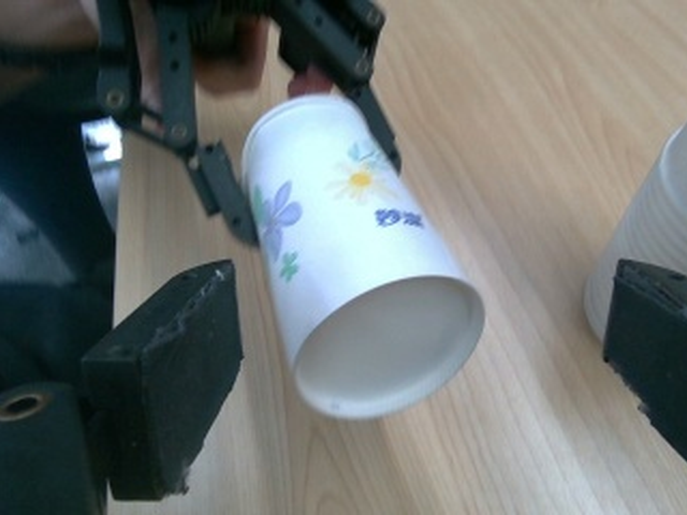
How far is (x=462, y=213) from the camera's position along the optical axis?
0.920ft

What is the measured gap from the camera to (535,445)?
0.673 feet

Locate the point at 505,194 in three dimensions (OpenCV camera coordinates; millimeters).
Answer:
(101, -39, 283)

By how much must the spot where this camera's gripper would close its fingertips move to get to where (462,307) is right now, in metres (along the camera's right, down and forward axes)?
(0.017, 0.009, 0.025)

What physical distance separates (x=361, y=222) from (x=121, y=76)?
0.099 meters

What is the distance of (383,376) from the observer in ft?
0.478

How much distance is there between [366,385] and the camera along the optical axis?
0.145 m

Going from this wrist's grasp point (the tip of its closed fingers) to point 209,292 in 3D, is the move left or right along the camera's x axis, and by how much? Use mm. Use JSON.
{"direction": "left", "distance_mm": 41}

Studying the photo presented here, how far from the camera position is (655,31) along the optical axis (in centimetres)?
34.7

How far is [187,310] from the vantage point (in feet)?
0.256

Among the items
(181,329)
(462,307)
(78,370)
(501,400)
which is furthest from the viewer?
(78,370)

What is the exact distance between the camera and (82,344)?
33.6 centimetres

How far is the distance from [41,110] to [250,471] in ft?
1.130

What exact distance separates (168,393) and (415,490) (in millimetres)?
168

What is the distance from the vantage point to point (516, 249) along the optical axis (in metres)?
0.261

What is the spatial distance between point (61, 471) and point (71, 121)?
43.0cm

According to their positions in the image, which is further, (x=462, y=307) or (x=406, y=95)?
(x=406, y=95)

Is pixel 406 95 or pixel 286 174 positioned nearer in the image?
pixel 286 174

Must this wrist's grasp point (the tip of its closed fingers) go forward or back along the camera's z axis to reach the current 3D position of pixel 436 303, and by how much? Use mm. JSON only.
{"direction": "forward", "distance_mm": 22}

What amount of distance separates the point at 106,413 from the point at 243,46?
7.06 inches

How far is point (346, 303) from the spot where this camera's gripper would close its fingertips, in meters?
0.020

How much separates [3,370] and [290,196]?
0.913 ft

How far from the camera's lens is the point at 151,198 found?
32.8 cm

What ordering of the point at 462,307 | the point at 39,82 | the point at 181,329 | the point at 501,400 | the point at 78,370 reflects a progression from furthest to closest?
the point at 39,82 → the point at 78,370 → the point at 501,400 → the point at 462,307 → the point at 181,329

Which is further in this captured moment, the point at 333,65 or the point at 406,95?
the point at 406,95

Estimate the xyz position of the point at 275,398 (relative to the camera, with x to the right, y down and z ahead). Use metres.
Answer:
(-0.033, 0.071, 0.237)

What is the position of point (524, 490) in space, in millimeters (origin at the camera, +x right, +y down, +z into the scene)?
(79, 102, 197)
